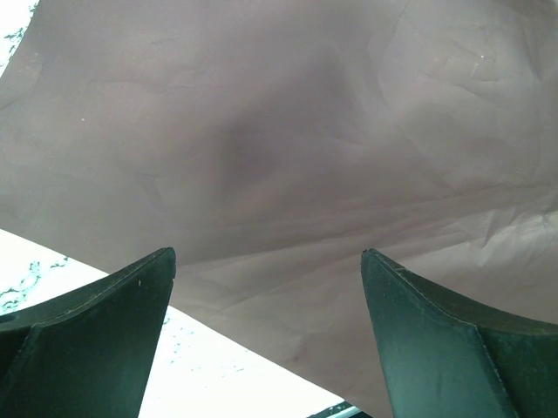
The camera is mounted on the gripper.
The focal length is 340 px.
Of the point at (282, 293) and the point at (253, 32), the one with the larger depth is the point at (282, 293).
The point at (467, 267) has a depth from the camera of 233 millimetres.
The range from the camera to the point at (502, 151) is 200 millimetres.
The distance from the camera to the point at (212, 320) is 240 millimetres.
The camera is separated from the point at (155, 158) by 191 millimetres.
Relative to the camera, the point at (166, 214) sits at a depth of 205 millimetres.
Going straight from the point at (212, 320) to the point at (282, 293) covers 54 millimetres.
